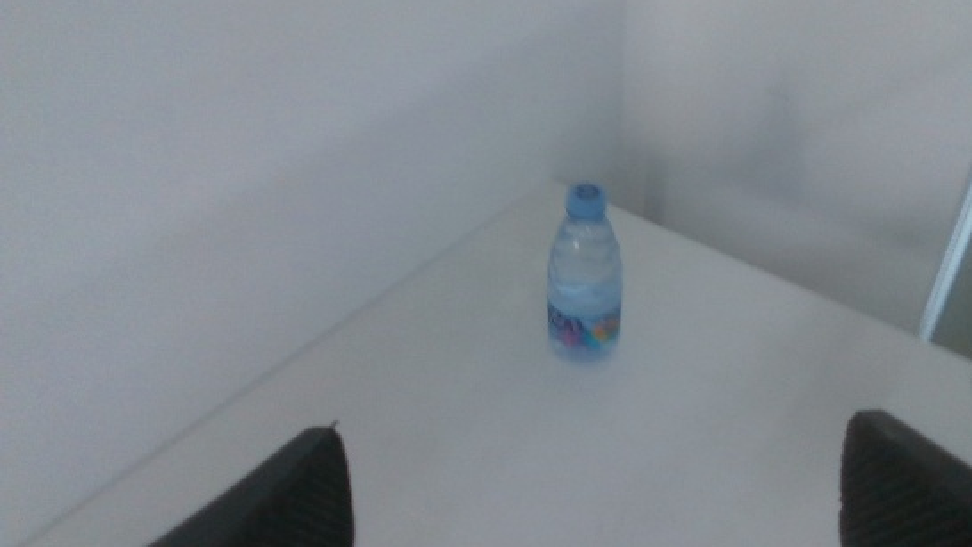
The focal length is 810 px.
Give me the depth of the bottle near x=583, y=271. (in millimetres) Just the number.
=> 650
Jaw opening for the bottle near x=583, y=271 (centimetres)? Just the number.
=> 6.0
